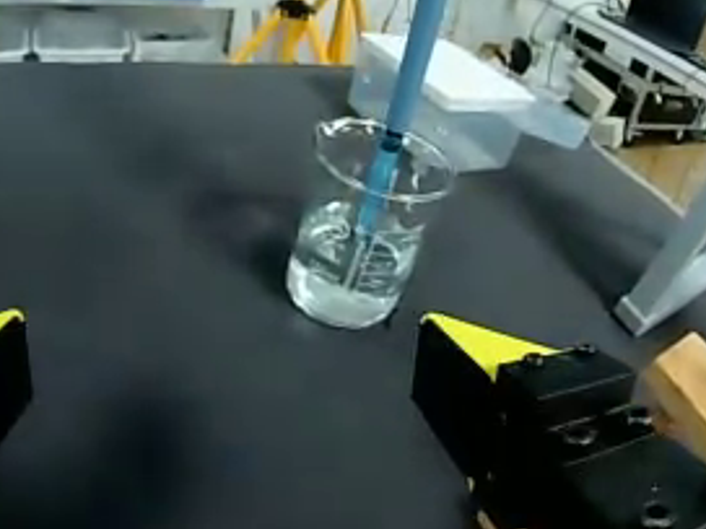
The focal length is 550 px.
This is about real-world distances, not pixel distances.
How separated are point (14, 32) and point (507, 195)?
172.6 centimetres

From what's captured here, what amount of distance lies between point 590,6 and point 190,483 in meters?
2.145

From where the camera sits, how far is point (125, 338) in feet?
0.736

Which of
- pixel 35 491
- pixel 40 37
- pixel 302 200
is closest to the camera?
pixel 35 491

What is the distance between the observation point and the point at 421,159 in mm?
250

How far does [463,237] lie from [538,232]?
0.227 ft

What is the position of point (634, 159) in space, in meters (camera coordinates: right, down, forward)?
(1.659, -0.490, 2.851)

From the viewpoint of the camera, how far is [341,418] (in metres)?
0.227

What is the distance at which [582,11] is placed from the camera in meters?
1.780

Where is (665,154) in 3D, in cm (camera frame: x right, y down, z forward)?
(204.3, -54.9, 307.2)

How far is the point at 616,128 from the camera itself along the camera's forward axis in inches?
106.25

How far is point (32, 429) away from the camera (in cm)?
17.6

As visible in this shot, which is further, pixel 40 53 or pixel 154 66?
pixel 40 53

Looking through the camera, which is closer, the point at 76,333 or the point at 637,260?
the point at 76,333

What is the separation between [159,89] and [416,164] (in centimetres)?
26.7

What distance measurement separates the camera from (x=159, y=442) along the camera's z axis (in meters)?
0.193

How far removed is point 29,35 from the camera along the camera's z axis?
56.44 inches

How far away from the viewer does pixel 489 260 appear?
1.126 ft

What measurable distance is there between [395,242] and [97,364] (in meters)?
0.136

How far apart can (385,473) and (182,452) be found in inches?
3.11

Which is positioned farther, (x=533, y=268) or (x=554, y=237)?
(x=554, y=237)

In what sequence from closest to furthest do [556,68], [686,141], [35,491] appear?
[35,491]
[556,68]
[686,141]

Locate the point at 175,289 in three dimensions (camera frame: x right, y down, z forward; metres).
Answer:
(-0.084, 0.013, 0.255)
